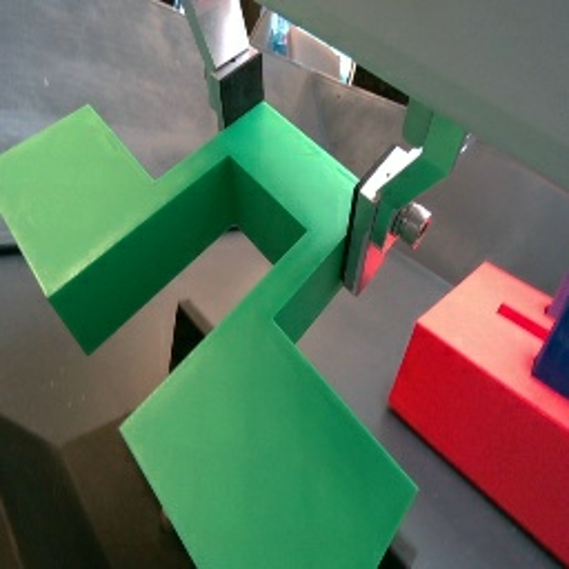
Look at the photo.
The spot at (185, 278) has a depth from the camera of 29 cm.
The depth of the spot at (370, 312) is 34 cm.
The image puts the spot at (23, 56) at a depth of 27 cm.
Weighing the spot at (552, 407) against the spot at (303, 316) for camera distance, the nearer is the spot at (303, 316).
